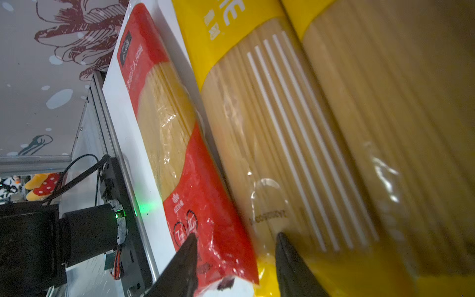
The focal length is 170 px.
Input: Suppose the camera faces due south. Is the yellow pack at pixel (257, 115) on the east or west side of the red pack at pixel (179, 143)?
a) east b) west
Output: b
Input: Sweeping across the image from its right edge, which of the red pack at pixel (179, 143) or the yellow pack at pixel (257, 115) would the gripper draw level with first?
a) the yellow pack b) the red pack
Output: a
